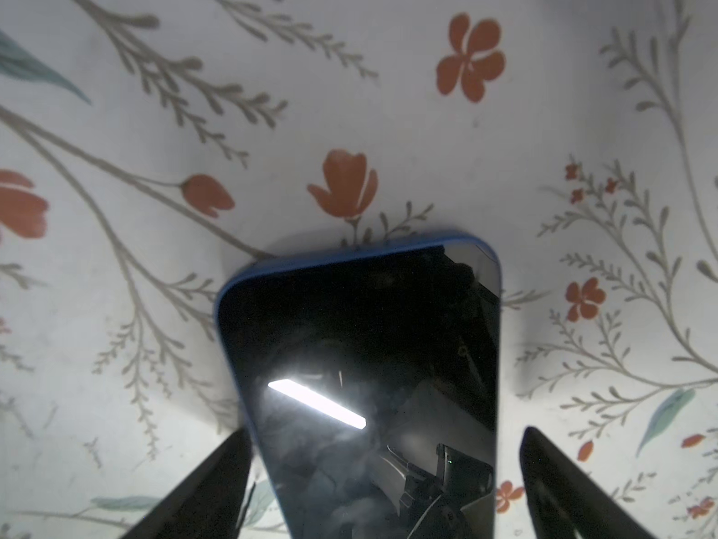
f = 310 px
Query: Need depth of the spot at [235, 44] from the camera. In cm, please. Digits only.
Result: 6.7
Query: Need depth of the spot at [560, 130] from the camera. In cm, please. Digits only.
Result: 7.5
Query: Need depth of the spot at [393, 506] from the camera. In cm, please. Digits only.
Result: 10.3
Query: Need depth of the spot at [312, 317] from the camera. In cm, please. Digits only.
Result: 8.3
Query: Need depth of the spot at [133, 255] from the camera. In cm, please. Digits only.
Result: 7.9
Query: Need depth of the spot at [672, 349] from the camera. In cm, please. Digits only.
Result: 10.0
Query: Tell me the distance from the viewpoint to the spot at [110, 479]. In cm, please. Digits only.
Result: 10.0
